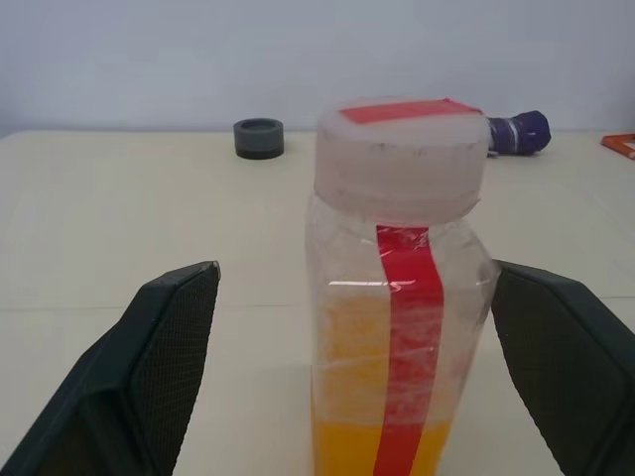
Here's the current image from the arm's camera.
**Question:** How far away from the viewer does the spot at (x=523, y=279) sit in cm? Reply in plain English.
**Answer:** 8.3 centimeters, roughly.

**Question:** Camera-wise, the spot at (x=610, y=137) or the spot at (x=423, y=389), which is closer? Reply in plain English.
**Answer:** The spot at (x=423, y=389) is closer.

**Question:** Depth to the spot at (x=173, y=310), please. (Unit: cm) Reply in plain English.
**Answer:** That's 7.2 centimeters.

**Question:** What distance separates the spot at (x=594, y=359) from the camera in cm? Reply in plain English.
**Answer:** Its depth is about 6.2 centimeters.

